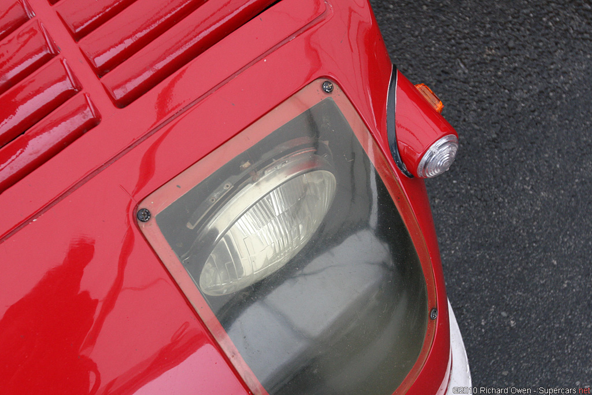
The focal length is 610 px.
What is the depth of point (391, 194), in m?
0.63
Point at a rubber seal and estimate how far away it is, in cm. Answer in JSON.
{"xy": [392, 124], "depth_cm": 63.6}
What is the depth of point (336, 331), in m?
0.60
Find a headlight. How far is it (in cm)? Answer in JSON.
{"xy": [267, 222], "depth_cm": 58.7}
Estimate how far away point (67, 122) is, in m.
0.58
